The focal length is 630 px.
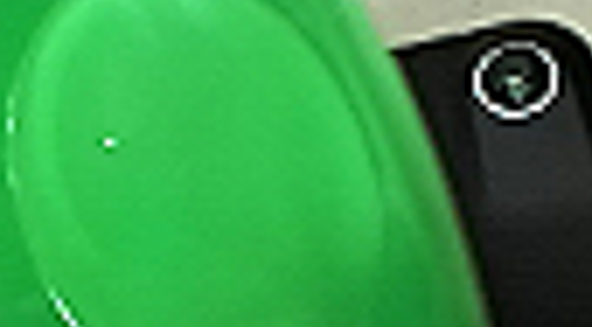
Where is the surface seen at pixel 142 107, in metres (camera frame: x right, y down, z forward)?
(-0.041, -0.015, 0.166)

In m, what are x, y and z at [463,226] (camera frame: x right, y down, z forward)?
(0.112, 0.042, 0.429)

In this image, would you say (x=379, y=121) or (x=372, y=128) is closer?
(x=379, y=121)

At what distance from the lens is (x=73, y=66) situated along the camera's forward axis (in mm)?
174

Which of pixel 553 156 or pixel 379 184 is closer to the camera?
pixel 379 184

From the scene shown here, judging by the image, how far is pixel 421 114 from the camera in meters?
0.464

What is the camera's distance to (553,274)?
15.92 inches

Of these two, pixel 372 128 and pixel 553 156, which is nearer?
pixel 372 128

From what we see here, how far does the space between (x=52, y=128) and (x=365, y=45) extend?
0.402 ft

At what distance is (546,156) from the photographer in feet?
1.403

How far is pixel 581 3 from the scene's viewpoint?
2.415ft

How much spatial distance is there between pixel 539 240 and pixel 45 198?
33.0 cm

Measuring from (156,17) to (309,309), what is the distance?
8.4 cm

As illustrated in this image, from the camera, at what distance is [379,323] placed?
0.133 meters

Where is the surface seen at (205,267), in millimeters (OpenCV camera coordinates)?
(-24, 27, 163)

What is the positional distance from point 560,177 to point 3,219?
1.157 feet

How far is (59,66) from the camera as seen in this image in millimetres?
175

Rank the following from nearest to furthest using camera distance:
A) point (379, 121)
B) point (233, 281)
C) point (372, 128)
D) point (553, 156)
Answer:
point (379, 121)
point (372, 128)
point (233, 281)
point (553, 156)

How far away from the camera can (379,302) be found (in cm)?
13.4

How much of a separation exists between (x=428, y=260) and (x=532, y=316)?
0.337 meters

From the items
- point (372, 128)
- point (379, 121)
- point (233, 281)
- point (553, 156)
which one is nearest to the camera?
point (379, 121)

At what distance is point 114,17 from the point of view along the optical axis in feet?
0.548

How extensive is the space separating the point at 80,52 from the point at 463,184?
1.060 ft
